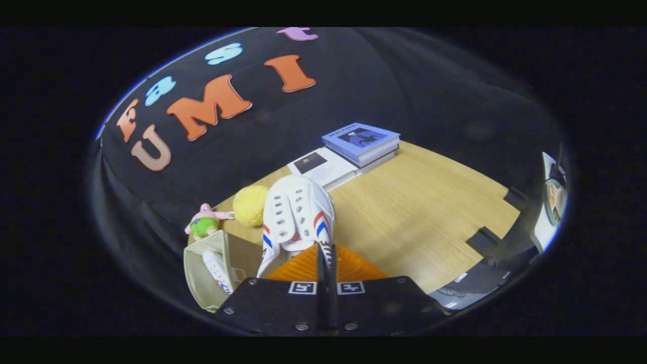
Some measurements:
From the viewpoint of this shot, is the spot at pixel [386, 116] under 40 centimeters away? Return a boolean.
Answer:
False
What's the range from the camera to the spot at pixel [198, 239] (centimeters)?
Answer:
Approximately 44.4 centimeters.
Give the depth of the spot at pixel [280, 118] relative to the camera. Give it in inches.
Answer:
I'd say 27.3 inches.
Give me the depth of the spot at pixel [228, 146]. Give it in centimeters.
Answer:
67.2 centimeters from the camera.
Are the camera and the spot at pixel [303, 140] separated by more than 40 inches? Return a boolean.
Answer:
False
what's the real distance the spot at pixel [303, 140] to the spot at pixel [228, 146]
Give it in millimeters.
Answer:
Around 382 millimeters.
